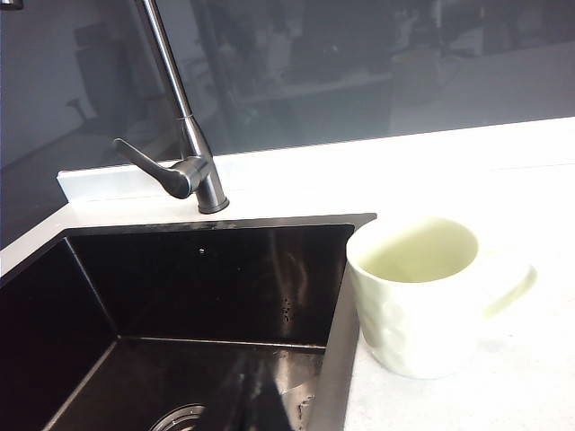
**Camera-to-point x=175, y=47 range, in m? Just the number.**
0.591

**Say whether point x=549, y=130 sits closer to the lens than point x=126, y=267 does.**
yes

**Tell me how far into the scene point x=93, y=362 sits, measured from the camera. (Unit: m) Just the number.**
0.650

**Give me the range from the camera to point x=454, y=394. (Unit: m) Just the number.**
0.275

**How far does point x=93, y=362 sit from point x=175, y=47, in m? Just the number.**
0.501

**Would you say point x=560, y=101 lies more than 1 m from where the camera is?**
no

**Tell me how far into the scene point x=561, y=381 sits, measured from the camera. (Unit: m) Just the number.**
0.267

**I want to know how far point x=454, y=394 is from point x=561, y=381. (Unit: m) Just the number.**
0.069

